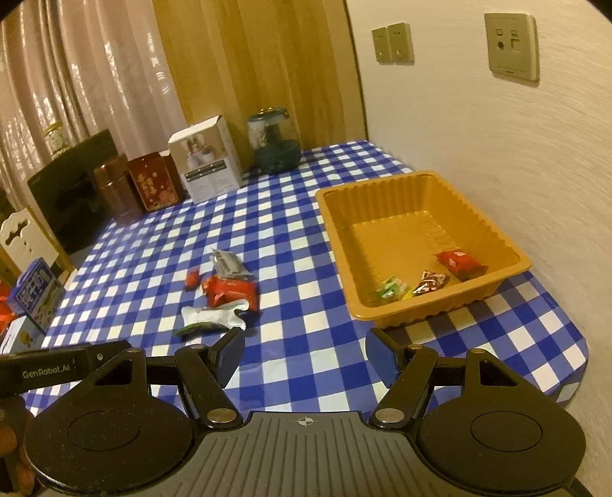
From the orange tray seen at <336, 237> to the white pouch seen at <212, 319> it is 0.189 meters.
From the silver wrapper seen at <227, 263> to the green candy seen at <392, 286> it is 0.240 meters.
From the brown-red candy seen at <432, 282> to the surface at <126, 246> it is 0.675 meters.
From the surface at <539, 188> to the small red candy seen at <192, 278> it is 0.523 meters.
From the red packet seen at <461, 263> to the surface at <139, 307> it is 0.498 meters.
From the surface at <138, 317> to the surface at <378, 384> it is 0.384 meters.
In camera coordinates, the silver wrapper seen at <227, 263> has a depth of 0.421 meters.
